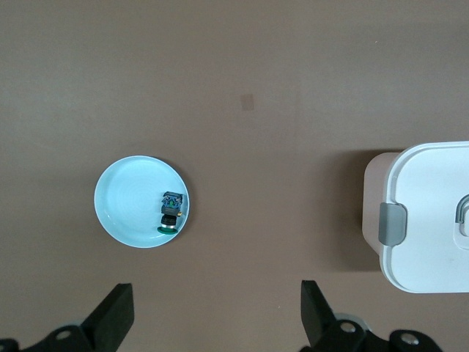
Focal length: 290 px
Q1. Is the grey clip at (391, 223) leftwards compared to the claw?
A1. No

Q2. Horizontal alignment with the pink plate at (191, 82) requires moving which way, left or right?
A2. Pink plate not visible

